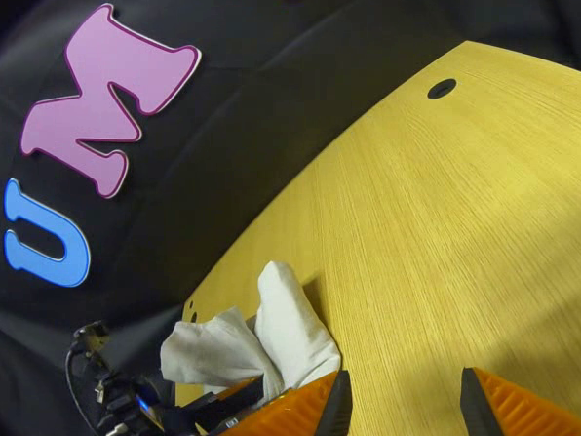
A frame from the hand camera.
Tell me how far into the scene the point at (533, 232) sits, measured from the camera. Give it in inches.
I'd say 7.5in.

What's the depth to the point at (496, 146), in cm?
Maybe 27.6cm.

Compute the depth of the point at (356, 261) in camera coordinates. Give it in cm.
Estimated at 37.9cm.

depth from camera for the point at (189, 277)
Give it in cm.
Around 93.1cm.

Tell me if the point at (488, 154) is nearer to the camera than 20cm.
No.

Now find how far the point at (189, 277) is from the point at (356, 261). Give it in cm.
It comes to 69.9cm.

